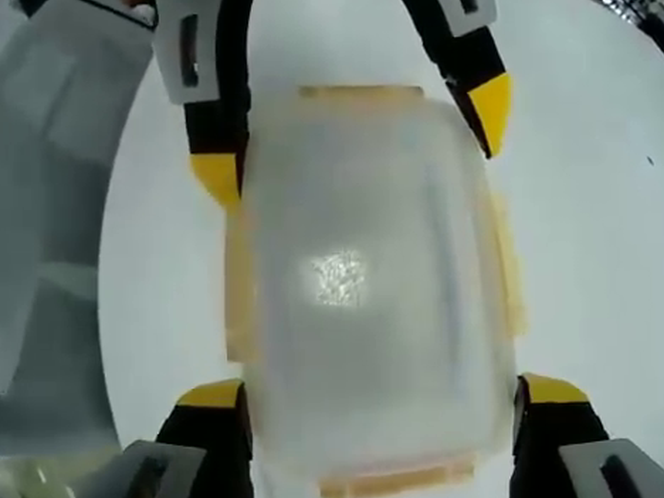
The actual distance between the container at pixel (368, 287) and pixel (178, 258) is close to 129 millimeters.
The actual distance between pixel (366, 256) and pixel (251, 219) is close to 64 millimeters.
The actual distance between pixel (125, 267) and pixel (441, 178) is close to 226 millimeters.
The actual distance between pixel (214, 173) and pixel (531, 186) is close to 216 millimeters.
The estimated depth of pixel (178, 258) from the camera is 185 millimeters.
The distance between the lens and the container at pixel (368, 287) is 151 millimeters.
Pixel (441, 178) lies at roughly 161 millimeters from the camera.
